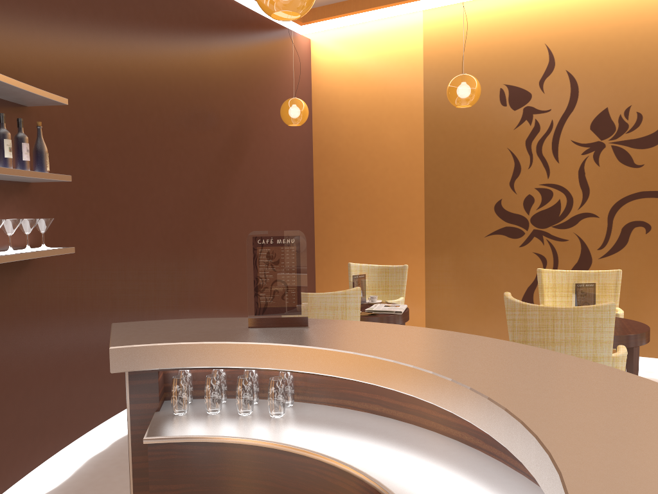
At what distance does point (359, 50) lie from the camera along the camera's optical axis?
697 centimetres

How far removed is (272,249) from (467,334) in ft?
2.88

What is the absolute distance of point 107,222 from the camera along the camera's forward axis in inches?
165

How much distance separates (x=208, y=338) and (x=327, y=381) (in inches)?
19.7

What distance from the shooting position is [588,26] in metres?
5.70

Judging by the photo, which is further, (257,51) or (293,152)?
(293,152)

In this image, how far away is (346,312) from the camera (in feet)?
14.1

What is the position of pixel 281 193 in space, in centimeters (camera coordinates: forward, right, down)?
(677, -57, -63)

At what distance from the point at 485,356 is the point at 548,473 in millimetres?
762

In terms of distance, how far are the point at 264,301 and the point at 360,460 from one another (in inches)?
35.2

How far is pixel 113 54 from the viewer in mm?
4258

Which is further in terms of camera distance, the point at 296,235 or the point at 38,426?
the point at 38,426

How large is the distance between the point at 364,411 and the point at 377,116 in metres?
5.23

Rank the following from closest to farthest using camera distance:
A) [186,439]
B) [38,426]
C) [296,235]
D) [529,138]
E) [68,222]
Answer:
[186,439], [296,235], [38,426], [68,222], [529,138]

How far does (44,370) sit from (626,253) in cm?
522

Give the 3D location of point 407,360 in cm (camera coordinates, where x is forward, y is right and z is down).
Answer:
(186, 26, 37)

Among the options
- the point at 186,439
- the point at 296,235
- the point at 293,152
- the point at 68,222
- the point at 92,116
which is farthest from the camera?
the point at 293,152

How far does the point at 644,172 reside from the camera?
553 centimetres

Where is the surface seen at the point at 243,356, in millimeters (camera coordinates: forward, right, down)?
(2171, -324, 415)

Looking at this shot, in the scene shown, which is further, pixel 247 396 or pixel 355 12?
pixel 355 12

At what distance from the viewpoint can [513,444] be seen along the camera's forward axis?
135 centimetres

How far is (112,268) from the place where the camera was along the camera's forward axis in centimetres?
424

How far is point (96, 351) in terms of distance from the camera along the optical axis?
4052 millimetres
